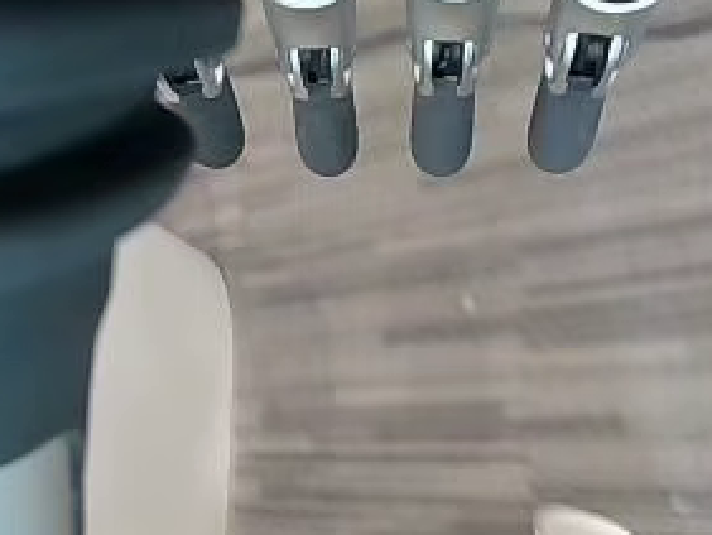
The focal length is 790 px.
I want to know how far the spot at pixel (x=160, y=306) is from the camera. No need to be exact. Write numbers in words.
ninety-nine centimetres
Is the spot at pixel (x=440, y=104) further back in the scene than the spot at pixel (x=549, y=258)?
nope
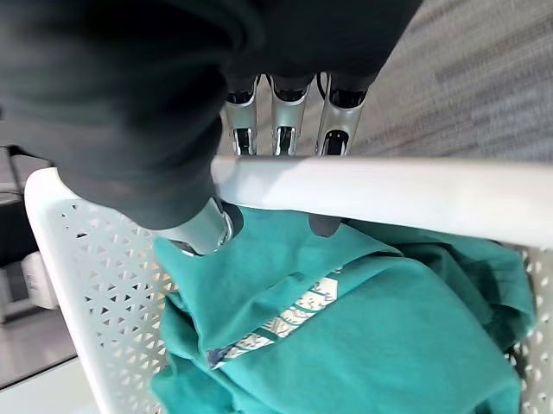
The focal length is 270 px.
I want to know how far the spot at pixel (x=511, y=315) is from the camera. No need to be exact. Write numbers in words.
fifteen centimetres
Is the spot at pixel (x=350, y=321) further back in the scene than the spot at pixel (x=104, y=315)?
nope
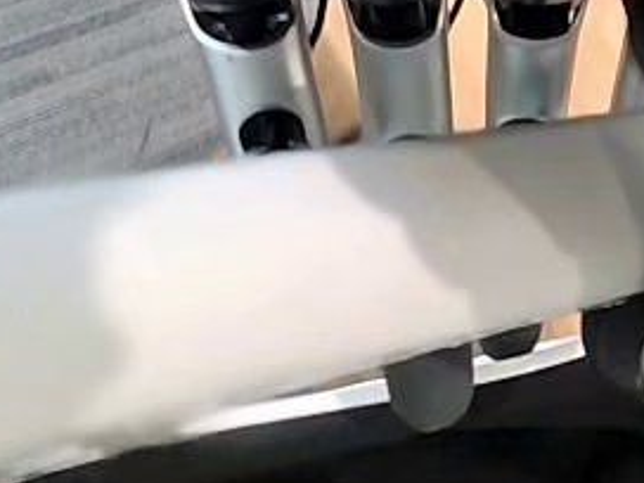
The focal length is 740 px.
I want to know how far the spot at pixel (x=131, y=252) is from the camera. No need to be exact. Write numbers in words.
nine centimetres
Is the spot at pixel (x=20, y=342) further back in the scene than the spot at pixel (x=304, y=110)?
nope
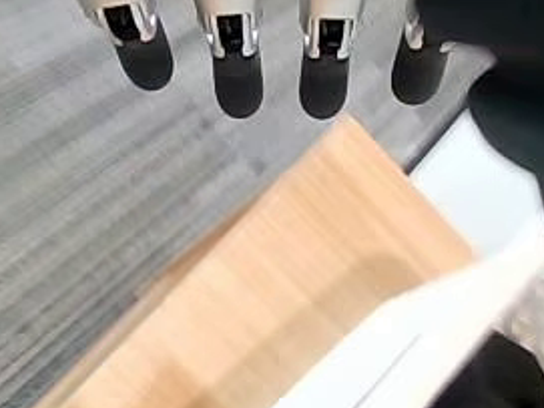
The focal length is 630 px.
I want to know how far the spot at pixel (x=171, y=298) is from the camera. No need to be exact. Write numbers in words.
thirty centimetres
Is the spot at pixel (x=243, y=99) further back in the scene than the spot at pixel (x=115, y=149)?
nope
